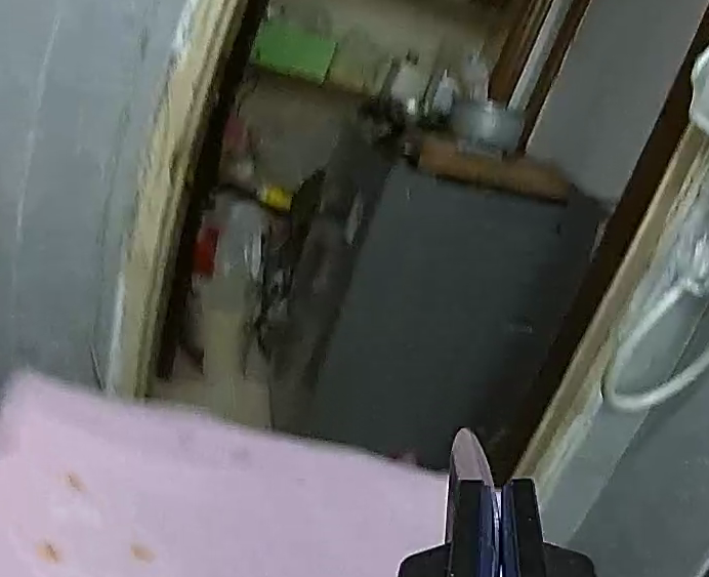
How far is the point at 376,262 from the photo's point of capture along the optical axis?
1.210 metres

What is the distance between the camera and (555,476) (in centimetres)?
102.3

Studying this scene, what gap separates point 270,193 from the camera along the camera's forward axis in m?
1.957

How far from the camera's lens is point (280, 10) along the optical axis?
184.8 cm

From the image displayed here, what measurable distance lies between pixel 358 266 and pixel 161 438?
75.4cm

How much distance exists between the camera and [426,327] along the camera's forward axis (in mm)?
1288

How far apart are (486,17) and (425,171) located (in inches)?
42.24

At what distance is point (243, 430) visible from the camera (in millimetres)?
535

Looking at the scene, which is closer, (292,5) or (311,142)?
(292,5)

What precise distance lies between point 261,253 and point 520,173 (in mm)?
792

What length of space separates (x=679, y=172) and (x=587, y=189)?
55.9 cm

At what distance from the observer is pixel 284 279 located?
5.968 feet

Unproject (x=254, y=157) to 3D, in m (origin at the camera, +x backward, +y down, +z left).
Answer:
(-2.022, -0.424, 0.335)

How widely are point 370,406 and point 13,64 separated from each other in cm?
98.6

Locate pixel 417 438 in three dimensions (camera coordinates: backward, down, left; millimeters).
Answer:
(-1413, 341, -139)

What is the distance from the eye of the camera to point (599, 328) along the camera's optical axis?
0.944 metres

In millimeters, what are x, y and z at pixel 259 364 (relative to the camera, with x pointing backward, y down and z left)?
(-1884, 222, 288)

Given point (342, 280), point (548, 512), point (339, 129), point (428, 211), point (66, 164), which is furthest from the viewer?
point (339, 129)

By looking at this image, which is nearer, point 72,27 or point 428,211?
point 72,27

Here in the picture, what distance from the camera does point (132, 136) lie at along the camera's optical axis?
0.737 meters

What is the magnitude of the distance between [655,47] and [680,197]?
2.044 feet

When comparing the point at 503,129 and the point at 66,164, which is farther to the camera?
the point at 503,129

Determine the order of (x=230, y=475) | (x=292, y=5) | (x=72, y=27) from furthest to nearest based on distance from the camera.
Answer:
1. (x=292, y=5)
2. (x=72, y=27)
3. (x=230, y=475)
